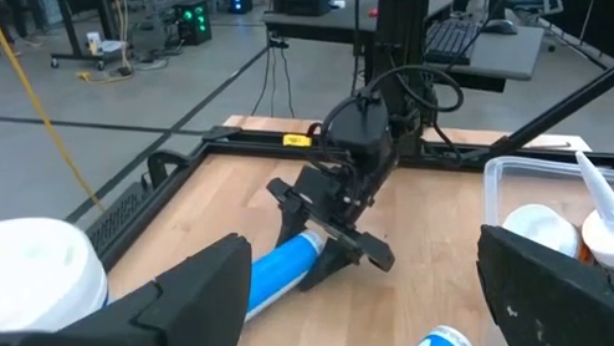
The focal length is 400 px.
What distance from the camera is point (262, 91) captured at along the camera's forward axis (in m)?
3.47

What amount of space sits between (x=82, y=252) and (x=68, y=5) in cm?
480.1

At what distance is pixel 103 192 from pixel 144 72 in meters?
2.16

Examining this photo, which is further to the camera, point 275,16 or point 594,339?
point 275,16

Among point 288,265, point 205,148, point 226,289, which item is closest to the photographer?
point 226,289

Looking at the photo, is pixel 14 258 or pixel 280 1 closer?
pixel 14 258

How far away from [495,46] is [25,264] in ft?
4.08

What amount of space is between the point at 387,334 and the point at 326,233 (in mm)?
129

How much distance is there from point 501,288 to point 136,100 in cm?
365.2

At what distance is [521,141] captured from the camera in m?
0.64

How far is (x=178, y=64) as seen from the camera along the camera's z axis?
4.25 meters

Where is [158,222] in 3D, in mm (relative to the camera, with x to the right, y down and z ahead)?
(-213, 71, 587)

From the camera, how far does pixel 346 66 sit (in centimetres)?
390.0

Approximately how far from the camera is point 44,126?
2.99 m

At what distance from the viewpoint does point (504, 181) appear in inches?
16.27

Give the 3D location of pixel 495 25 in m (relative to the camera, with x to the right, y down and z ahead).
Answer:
(0.639, -0.499, 1.325)

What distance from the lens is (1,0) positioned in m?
4.40

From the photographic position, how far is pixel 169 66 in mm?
4162

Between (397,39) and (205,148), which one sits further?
(205,148)

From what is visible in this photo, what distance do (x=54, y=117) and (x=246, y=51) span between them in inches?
86.09

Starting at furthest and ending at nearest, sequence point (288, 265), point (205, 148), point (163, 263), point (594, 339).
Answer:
point (205, 148) → point (163, 263) → point (288, 265) → point (594, 339)

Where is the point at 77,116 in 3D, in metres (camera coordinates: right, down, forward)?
(-1.742, -0.431, 3.117)

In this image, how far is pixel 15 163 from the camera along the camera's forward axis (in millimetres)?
2521
